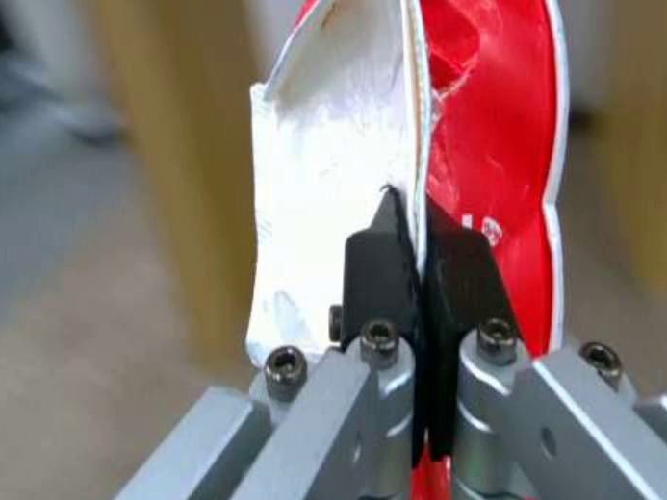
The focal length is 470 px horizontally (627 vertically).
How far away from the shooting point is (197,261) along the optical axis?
2.140 feet

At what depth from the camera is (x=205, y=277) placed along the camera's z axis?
66.3 centimetres

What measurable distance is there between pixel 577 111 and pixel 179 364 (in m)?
0.918

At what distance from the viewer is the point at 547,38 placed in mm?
153

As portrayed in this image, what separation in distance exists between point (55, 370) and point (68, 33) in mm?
959

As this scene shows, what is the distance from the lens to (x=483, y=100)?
6.14 inches

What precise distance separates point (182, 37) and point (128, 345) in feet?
1.529

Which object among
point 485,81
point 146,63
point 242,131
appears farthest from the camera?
point 242,131

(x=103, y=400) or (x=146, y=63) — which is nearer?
(x=146, y=63)

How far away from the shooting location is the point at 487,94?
0.511 ft

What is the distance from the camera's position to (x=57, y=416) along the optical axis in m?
0.794

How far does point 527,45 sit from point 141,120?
0.519m

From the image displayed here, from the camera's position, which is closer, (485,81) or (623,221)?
(485,81)

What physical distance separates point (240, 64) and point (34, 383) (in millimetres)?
564

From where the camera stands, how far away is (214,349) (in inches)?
27.93

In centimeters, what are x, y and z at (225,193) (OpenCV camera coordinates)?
(-15.8, -6.3, 70.3)

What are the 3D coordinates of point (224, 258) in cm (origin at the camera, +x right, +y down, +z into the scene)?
(-15.7, 0.9, 69.7)

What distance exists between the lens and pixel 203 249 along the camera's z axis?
25.69 inches

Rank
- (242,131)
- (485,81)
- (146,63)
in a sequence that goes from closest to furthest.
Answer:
(485,81), (146,63), (242,131)

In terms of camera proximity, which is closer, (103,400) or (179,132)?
(179,132)

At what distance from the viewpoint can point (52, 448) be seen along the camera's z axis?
74.5cm

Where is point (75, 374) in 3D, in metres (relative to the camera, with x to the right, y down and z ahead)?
(-0.452, 0.164, 0.859)

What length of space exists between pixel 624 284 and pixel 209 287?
24.31 inches
